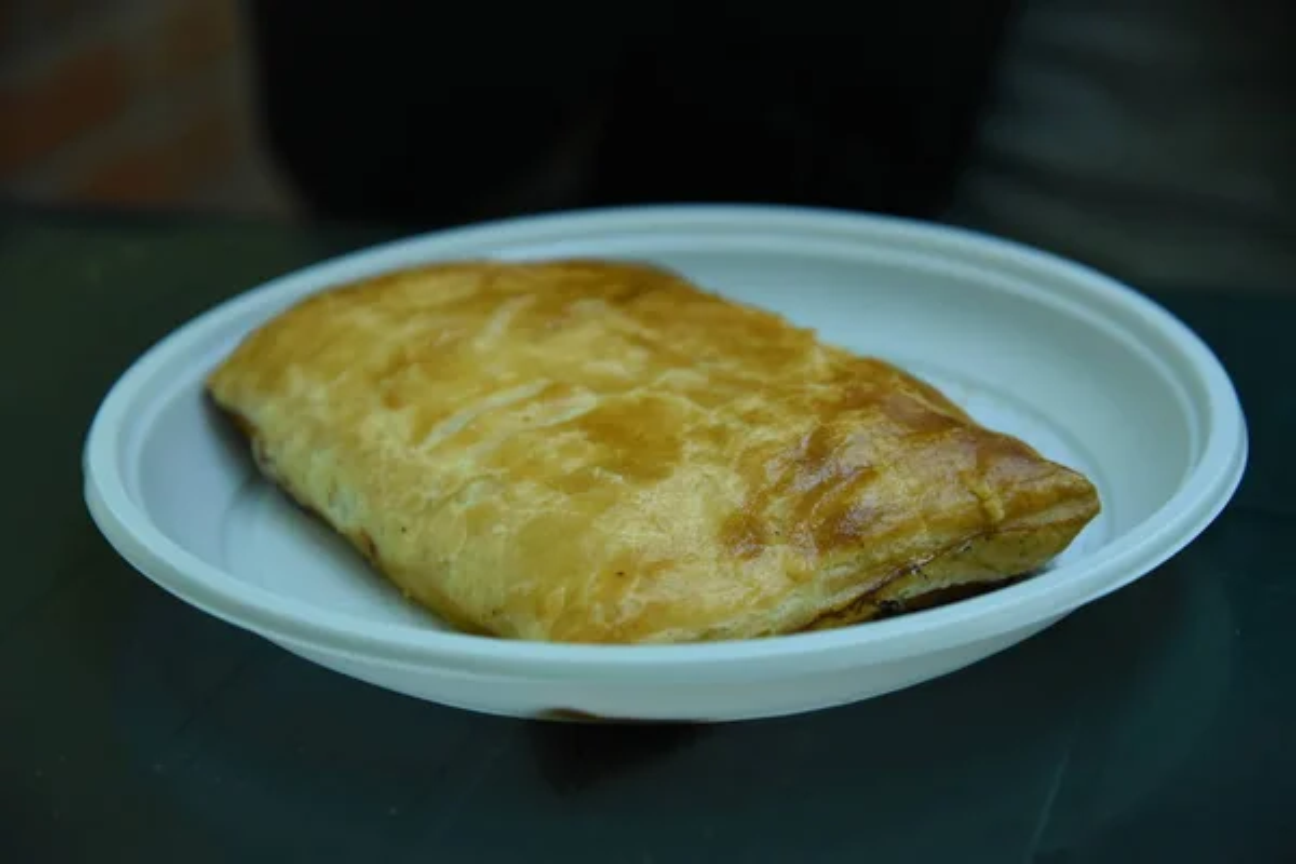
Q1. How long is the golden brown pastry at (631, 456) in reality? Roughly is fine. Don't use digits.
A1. Fifteen centimetres

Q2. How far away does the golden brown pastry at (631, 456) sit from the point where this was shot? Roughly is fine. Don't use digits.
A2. Thirty-seven centimetres

